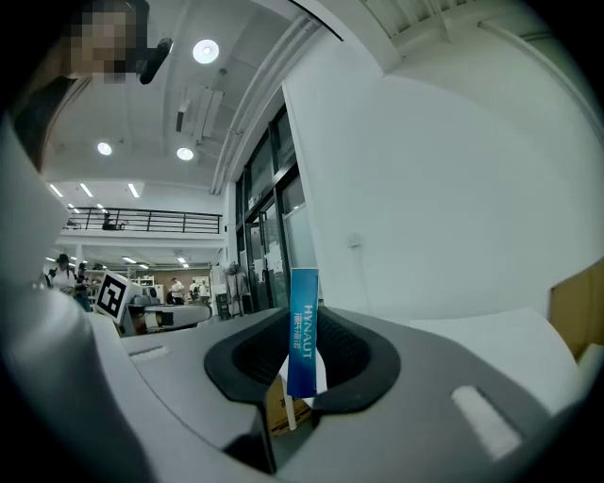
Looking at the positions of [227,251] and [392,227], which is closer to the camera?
[392,227]

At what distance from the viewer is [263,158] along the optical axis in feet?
11.384

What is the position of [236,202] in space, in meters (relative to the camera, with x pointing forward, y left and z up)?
(5.001, 2.430, 1.382)

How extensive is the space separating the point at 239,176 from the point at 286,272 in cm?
464.8

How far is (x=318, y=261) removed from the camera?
1.196 m

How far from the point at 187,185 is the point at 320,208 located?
6781mm

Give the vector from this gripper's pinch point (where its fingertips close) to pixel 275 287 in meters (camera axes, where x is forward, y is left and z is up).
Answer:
(2.432, 0.470, -0.852)

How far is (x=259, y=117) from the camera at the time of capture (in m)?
2.985

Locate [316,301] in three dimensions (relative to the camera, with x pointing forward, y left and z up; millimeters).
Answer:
(97, -11, -45)

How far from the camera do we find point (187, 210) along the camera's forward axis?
4.843 m

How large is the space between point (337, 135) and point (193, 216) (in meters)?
6.075

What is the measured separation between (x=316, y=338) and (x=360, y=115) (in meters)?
1.404

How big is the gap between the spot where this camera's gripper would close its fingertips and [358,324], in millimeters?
53

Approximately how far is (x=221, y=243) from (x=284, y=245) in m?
4.201

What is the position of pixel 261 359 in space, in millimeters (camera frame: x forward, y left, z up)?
(66, 22, -70)

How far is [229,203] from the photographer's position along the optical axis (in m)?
4.884

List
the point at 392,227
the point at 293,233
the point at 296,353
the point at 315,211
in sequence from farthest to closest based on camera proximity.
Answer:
the point at 293,233, the point at 315,211, the point at 392,227, the point at 296,353

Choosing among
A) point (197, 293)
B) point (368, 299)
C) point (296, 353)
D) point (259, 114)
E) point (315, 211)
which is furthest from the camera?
point (197, 293)

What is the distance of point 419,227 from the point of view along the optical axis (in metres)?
0.628

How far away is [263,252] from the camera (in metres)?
2.875

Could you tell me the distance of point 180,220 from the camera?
461.1cm

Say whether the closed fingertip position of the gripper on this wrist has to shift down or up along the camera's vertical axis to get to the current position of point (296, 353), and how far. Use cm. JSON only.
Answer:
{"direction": "down", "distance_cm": 3.1}

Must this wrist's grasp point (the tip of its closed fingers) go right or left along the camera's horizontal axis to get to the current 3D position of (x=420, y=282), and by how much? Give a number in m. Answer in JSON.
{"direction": "right", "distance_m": 0.647}

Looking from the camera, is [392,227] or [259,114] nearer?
[392,227]

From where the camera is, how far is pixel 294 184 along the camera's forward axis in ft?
7.405

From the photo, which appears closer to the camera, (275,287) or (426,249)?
(426,249)

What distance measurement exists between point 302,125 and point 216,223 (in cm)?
531.0
